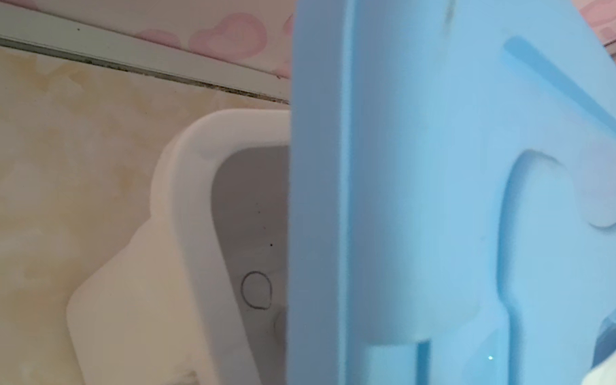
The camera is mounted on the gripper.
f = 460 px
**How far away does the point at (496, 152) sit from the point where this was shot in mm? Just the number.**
89

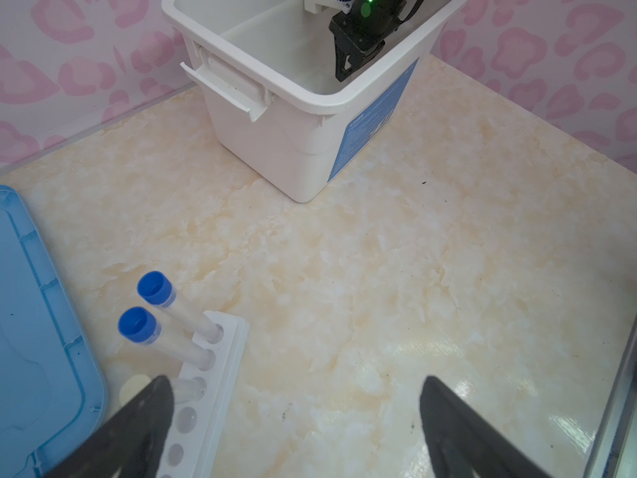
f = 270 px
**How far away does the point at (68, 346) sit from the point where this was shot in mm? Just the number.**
251

